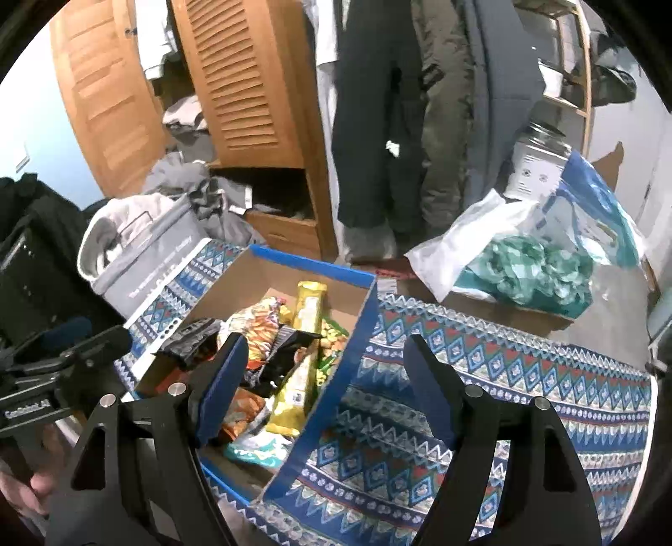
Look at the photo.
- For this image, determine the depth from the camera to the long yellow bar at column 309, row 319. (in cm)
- about 33.1 centimeters
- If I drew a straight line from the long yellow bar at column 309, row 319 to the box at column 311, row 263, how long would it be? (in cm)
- about 8.5 centimeters
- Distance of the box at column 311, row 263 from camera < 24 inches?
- yes
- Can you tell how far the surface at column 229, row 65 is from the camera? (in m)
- about 0.537 meters
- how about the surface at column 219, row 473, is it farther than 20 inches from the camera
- no
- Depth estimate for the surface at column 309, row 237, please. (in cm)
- about 91.6 centimeters
